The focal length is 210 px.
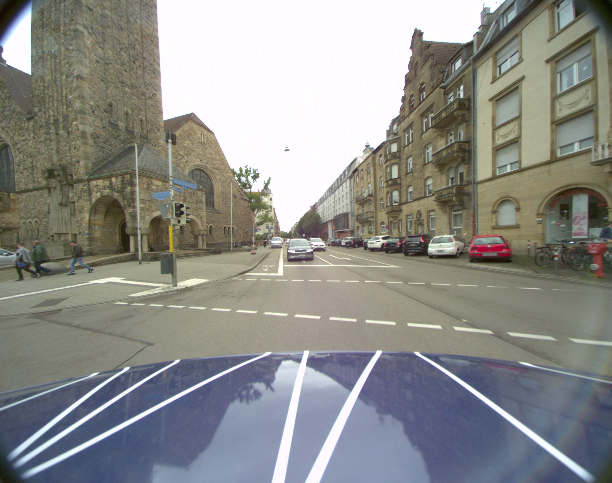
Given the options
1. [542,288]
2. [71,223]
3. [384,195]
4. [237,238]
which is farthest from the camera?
[237,238]

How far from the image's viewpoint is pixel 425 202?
23924 millimetres

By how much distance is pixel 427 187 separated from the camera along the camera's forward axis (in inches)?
940

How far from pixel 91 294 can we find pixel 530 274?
54.7ft

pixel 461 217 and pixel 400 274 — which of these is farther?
pixel 461 217

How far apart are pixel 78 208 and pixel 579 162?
34093 millimetres

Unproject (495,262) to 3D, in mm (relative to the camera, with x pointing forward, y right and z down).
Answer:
(11744, 10308, 1026)

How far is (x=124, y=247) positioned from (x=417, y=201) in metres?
31.4

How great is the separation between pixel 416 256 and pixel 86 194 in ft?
89.1

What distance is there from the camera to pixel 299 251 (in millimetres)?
14975

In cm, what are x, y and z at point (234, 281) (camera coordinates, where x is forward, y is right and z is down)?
(964, -325, 168)

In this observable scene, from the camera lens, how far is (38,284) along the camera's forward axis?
31.1ft

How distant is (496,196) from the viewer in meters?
15.9

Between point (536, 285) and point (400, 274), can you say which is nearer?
point (536, 285)

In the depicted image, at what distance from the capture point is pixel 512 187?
48.7 feet

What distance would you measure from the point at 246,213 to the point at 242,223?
238cm

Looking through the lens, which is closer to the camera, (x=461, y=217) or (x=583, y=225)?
(x=583, y=225)

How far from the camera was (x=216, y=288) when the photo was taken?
8.50 metres

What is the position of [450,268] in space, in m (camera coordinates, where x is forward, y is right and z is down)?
(11.31, 7.55, 1.28)

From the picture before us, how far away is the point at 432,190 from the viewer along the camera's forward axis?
24518 millimetres

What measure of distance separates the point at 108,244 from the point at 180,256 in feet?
22.1

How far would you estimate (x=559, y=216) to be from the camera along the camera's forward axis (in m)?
13.7

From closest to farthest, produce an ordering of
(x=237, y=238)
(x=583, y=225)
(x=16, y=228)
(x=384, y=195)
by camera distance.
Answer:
(x=583, y=225)
(x=16, y=228)
(x=384, y=195)
(x=237, y=238)
